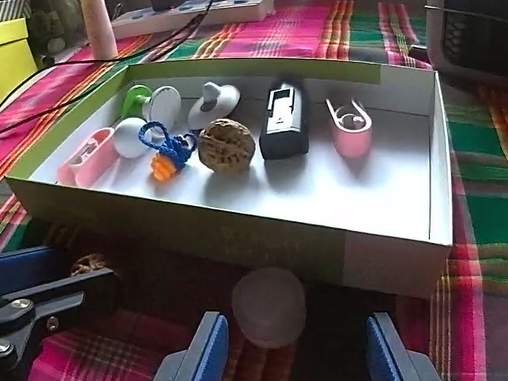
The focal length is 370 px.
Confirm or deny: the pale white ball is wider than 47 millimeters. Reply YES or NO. NO
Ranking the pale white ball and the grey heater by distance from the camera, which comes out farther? grey heater
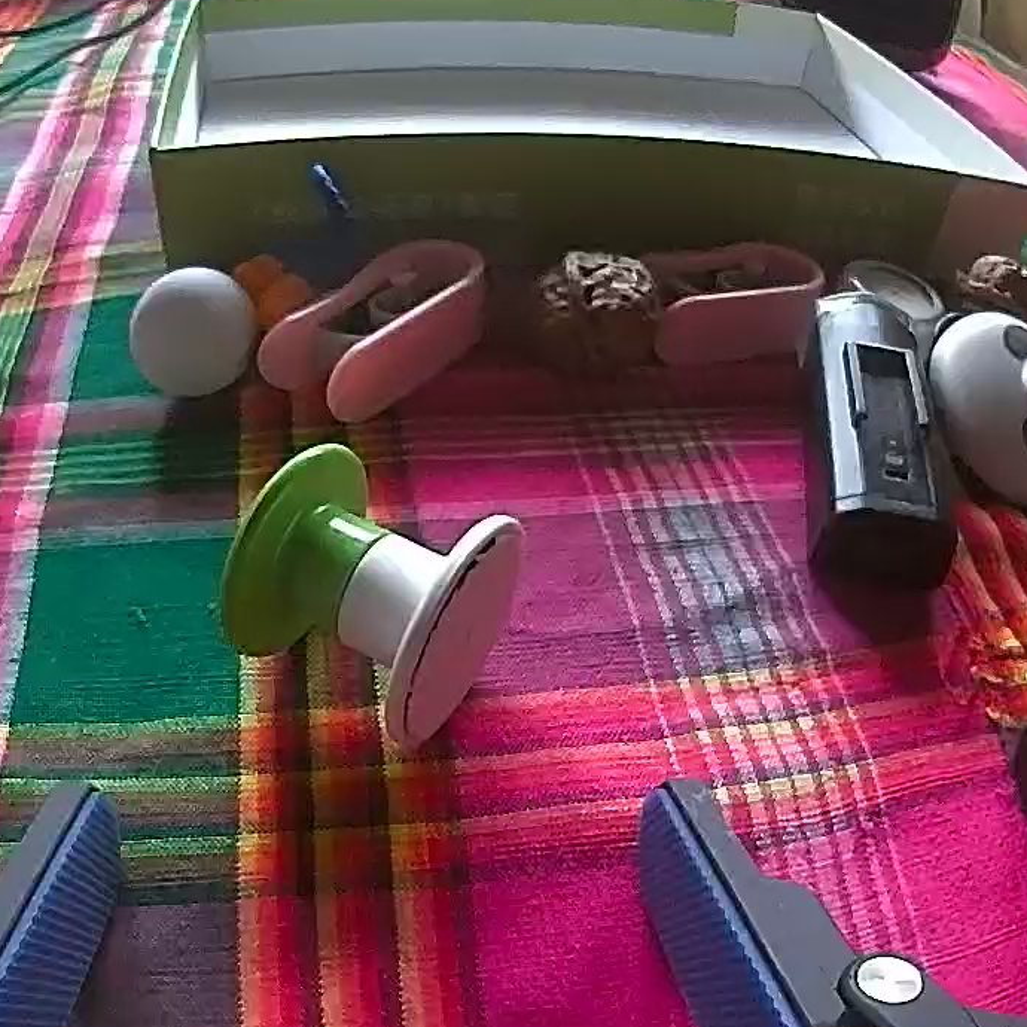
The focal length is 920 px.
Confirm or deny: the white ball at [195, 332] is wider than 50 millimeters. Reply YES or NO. NO
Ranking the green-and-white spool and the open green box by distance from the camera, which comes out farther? open green box
